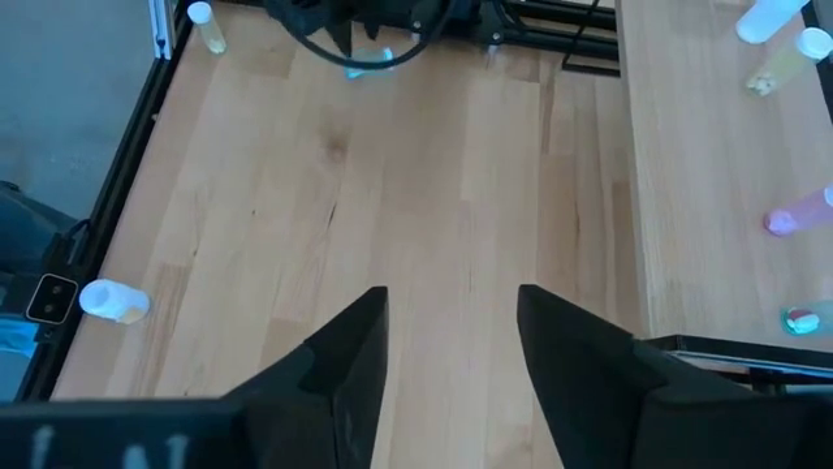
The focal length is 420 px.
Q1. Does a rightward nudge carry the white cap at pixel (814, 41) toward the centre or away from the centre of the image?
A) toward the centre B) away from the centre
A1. B

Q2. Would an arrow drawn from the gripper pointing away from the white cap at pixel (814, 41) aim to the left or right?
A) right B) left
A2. B

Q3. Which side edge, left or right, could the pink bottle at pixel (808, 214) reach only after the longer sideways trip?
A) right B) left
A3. B

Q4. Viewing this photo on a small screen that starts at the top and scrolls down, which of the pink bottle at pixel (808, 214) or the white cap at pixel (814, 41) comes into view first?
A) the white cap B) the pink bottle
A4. A

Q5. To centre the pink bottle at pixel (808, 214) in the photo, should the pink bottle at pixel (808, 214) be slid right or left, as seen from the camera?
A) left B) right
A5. A

